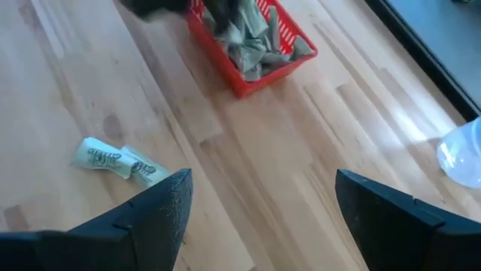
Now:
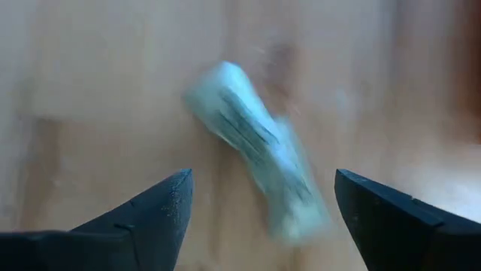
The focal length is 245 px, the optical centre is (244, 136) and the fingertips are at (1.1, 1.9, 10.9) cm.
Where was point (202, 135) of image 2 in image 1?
[88, 173]
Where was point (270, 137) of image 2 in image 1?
[118, 155]
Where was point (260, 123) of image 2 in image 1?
[111, 152]
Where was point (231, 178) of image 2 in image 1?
[111, 181]
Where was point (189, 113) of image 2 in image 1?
[78, 168]
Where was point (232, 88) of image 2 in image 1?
[92, 147]
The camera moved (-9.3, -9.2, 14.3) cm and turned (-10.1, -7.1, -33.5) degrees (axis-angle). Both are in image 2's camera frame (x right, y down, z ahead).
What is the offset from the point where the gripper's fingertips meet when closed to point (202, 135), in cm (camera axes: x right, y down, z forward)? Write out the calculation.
In image 1: (88, 173)
Lens distortion: small
Corrected for the turn = (88, 173) rotated by (10.1, 7.1, 33.5) degrees = (141, 52)
Disparity in y = 52 - 135 = -83 px
Pixels from centre = 52 - 136 = -84 px
Depth = (focal length × move down - pixels from centre × move ahead) / disparity = (245 × (-9.2) - (-84) × 14.3) / (-83) = (-2254 - (-1201.2)) / (-83) = -1052.8 / (-83) = 12.7 cm
Right of the camera = (x - centre x) × depth / focal length = (202 - 244) × 12.7 / 245 = -2.2 cm
Down from the camera = (y - centre y) × depth / focal length = (135 - 136) × 12.7 / 245 = -0.1 cm
Offset = (right, down, depth) - fingertips = (-2.2, -0.1, 12.7) - (1.1, 1.9, 10.9) = (-3.3, -2.0, 1.8) cm
Between the fingers? no
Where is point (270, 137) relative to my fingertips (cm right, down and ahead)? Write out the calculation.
In image 1: (118, 155)
Lens distortion: small
Corrected for the turn = (118, 155) rotated by (10.1, 7.1, 33.5) degrees = (172, 52)
Disparity in x = 172 - 270 = -98 px
Pixels from centre = 172 - 244 = -72 px
Depth = (focal length × move right - pixels from centre × move ahead) / disparity = (245 × (-9.3) - (-72) × 14.3) / (-98) = (-2278.5 - (-1029.6)) / (-98) = -1248.9 / (-98) = 12.7 cm
Right of the camera = (x - centre x) × depth / focal length = (270 - 244) × 12.7 / 245 = 1.3 cm
Down from the camera = (y - centre y) × depth / focal length = (137 - 136) × 12.7 / 245 = 0.1 cm
Offset = (right, down, depth) - fingertips = (1.3, 0.1, 12.7) - (1.1, 1.9, 10.9) = (0.2, -1.8, 1.8) cm
Between the fingers? no
